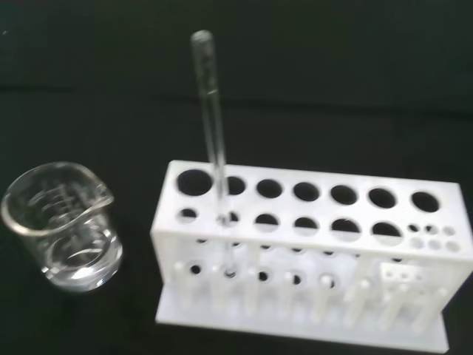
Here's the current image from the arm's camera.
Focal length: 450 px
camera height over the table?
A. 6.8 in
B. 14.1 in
B
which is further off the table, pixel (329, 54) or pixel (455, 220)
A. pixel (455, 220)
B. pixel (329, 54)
A
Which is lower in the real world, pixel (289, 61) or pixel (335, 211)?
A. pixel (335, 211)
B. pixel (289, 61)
B
